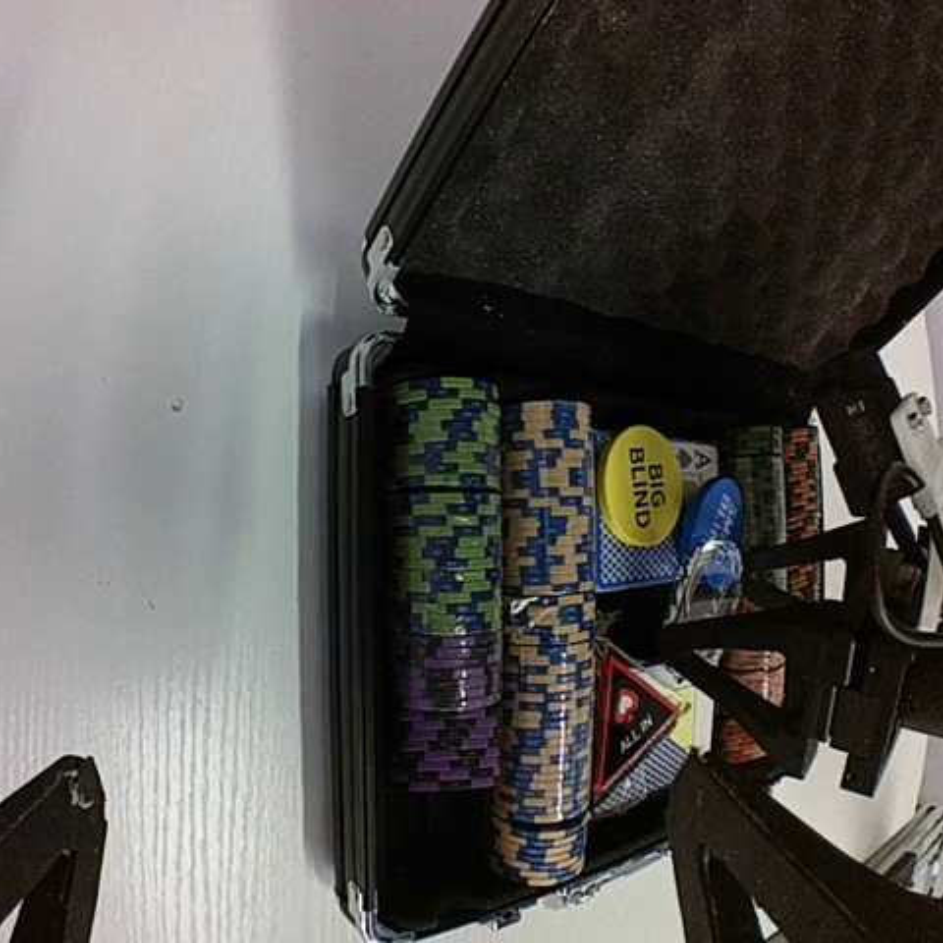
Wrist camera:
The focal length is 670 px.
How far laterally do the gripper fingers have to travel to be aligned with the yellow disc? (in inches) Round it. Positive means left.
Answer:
-4
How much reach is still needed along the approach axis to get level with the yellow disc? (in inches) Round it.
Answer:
7
